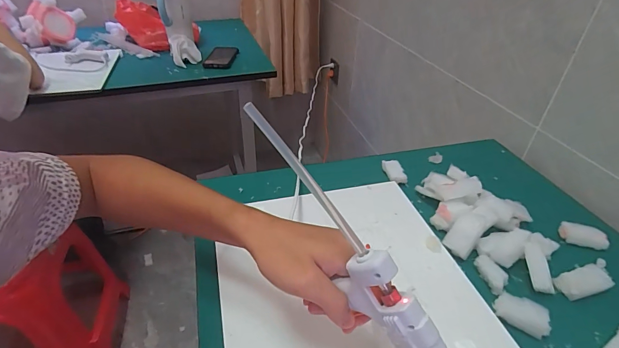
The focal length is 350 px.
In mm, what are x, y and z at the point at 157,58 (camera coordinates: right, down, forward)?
(-461, -352, 1036)

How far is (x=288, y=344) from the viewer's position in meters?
0.371

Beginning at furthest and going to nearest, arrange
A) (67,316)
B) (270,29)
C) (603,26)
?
(270,29)
(67,316)
(603,26)

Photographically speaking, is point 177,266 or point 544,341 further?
point 177,266

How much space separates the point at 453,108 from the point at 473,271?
53.1cm

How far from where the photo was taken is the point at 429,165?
659 mm

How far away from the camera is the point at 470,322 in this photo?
1.302ft

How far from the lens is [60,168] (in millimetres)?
328

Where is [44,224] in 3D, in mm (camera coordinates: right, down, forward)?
(-240, 46, 306)

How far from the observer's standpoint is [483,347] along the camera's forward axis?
0.377 m

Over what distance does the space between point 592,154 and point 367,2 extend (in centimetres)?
104.9

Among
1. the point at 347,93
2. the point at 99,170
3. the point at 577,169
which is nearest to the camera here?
the point at 99,170

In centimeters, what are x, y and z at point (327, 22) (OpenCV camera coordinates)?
(7.5, -64.1, 147.5)

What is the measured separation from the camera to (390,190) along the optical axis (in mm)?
568

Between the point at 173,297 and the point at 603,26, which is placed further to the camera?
the point at 173,297

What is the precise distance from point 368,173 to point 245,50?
0.708 meters

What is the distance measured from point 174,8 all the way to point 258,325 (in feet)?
3.049

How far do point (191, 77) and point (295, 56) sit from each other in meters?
0.723

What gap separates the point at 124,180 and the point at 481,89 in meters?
0.744

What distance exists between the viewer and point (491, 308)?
408 mm

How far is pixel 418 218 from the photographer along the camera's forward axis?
0.517 m

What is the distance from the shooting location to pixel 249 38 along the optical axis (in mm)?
1230
